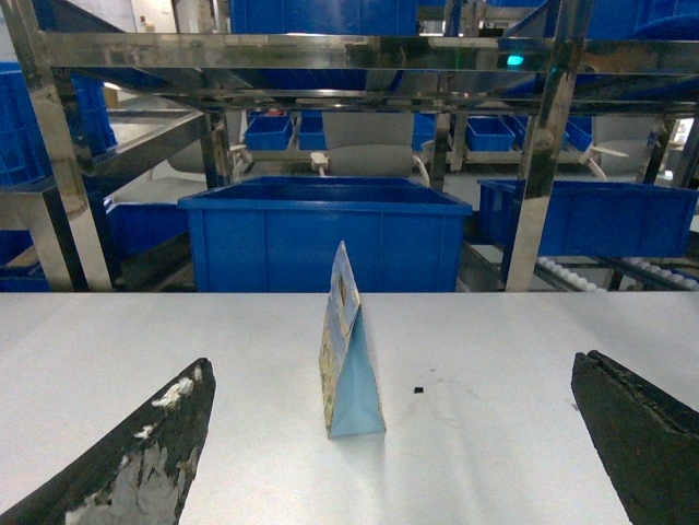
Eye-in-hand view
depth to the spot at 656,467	0.077 metres
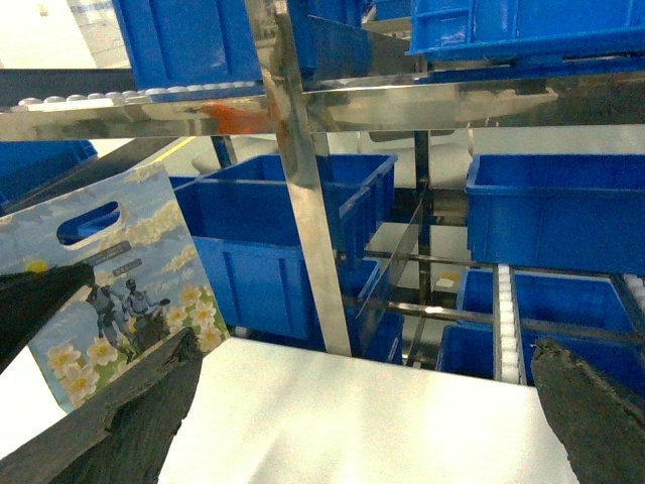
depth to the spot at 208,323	0.342 metres
